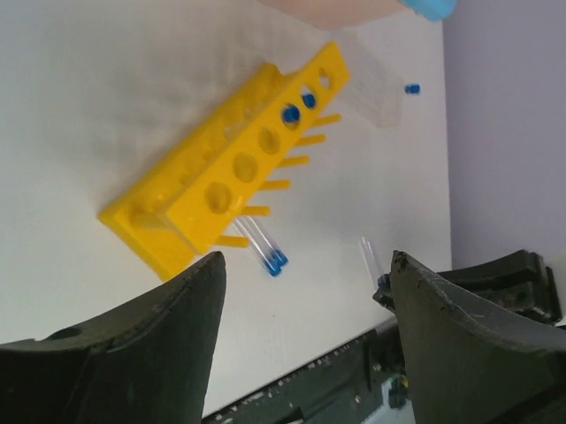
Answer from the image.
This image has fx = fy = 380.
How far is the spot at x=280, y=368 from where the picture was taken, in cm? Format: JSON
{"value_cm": 41.5}
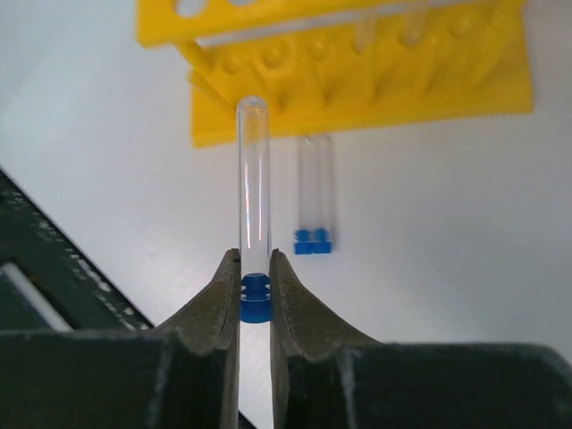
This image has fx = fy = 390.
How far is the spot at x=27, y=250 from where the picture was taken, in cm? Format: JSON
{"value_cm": 32.0}
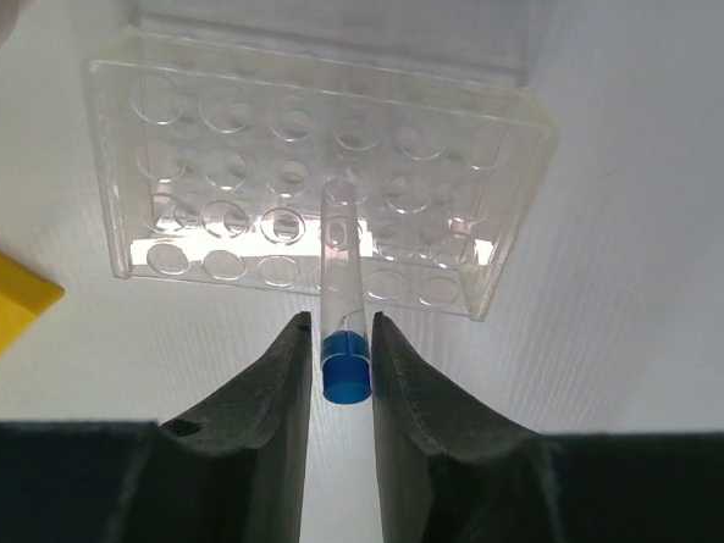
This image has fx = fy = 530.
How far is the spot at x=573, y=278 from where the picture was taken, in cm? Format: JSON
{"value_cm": 23.1}
